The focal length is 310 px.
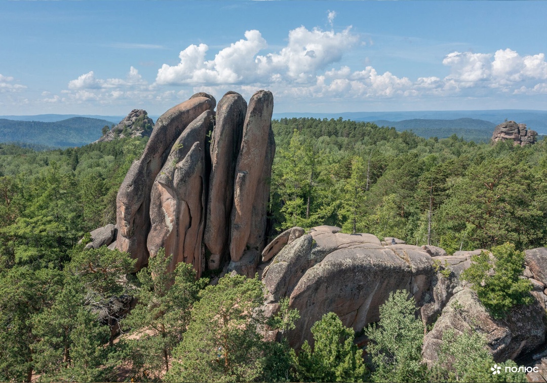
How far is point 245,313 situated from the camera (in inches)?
606

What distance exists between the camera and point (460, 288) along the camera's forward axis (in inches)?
820

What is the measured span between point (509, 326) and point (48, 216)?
117 ft

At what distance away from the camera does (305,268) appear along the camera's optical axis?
1997 centimetres

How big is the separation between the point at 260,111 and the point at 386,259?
542 inches

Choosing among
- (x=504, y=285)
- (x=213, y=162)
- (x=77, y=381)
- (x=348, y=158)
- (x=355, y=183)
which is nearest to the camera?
(x=77, y=381)

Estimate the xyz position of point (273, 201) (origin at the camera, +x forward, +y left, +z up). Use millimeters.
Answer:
(28547, 23, -910)

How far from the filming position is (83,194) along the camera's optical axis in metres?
44.1

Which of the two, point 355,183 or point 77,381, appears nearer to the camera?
point 77,381

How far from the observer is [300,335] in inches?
755

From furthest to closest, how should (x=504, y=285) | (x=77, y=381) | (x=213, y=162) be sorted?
1. (x=213, y=162)
2. (x=504, y=285)
3. (x=77, y=381)

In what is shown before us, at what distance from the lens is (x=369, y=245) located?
21984mm

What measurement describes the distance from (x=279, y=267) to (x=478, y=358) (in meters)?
10.6

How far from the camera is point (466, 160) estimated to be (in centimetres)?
4650

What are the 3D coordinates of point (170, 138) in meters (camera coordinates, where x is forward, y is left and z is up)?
(24.25, 8.07, 4.14)

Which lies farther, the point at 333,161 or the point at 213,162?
the point at 333,161

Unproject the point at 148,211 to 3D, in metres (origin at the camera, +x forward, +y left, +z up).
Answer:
(23.92, 9.68, -1.55)

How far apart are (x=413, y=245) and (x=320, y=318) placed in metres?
9.37

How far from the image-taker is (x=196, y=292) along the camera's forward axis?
1934cm

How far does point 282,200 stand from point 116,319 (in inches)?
654

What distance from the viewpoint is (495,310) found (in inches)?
728

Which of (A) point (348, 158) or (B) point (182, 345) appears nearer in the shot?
(B) point (182, 345)

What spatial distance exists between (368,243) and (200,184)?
42.9 ft
